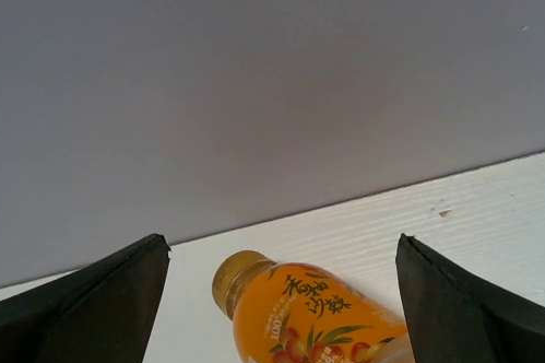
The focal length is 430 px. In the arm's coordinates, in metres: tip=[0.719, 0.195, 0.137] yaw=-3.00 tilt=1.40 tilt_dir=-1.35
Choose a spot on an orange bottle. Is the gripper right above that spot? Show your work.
Orange bottle: at (329, 351)
Going straight down, the gripper lands at: (332, 285)
Offset right in the image: about 0.004 m
Offset up in the image: about -0.030 m
Image right, in the arm's axes = (cos(yaw), sin(yaw)) = (cos(-3.00), sin(-3.00)) = (-0.990, -0.141)
Image up, in the arm's axes = (-sin(yaw), cos(yaw)) = (0.141, -0.990)
Move = offset right * image right + offset up * image up = 0.004 * (-0.990, -0.141) + (-0.030) * (0.141, -0.990) = (-0.008, 0.029) m
New position = tip + move = (0.719, 0.195) + (-0.008, 0.029) = (0.711, 0.224) m
Distance to move = sqrt((-0.008)^2 + 0.029^2) = 0.030 m
Lined up (within 0.02 m)? 0.030 >= 0.02, so no
